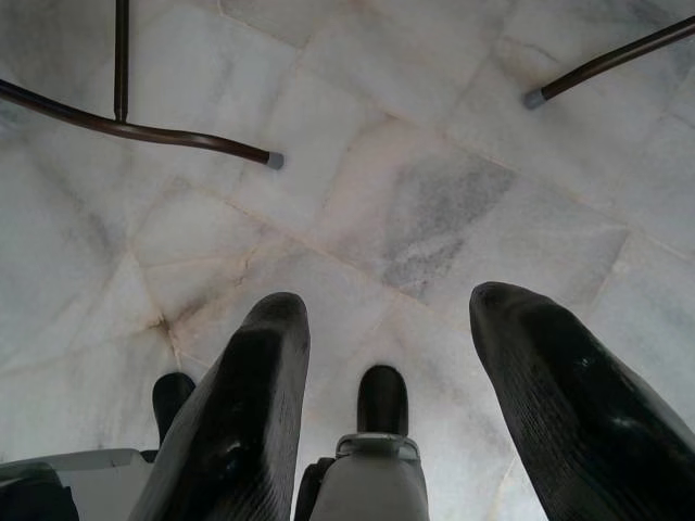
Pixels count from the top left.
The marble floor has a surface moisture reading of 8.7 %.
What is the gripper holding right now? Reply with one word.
Nothing
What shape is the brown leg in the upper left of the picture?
A thin, gently curved tube
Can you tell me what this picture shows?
Black gripper fingers point out over a pale marble floor, with thin brown tubular legs with grey tips near the top.
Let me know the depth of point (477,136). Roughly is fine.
That's 0.70m.
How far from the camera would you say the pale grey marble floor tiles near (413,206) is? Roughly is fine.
0.69m from the camera.
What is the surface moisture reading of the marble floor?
The marble floor's surface moisture reading is 8.7 %.
